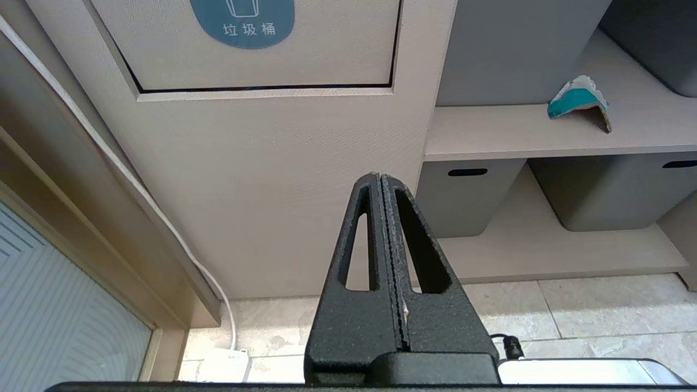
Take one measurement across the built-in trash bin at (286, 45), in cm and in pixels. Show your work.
True size ~ 28.2 cm
Edge pixels: (115, 45), (395, 45)
Size in pixels = 395 - 115 = 280 px
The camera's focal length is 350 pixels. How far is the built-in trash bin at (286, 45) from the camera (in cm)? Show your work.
Distance from the camera = focal length * true size / size in pixels = 350 * 28.2 / 280 = 35.2 cm
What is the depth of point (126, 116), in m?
0.383
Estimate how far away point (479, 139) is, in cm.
55.4
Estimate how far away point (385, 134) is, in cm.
46.5
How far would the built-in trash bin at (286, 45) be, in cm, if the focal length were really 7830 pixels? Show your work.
Distance from the camera = focal length * true size / size in pixels = 7830 * 28.2 / 280 = 788.6 cm
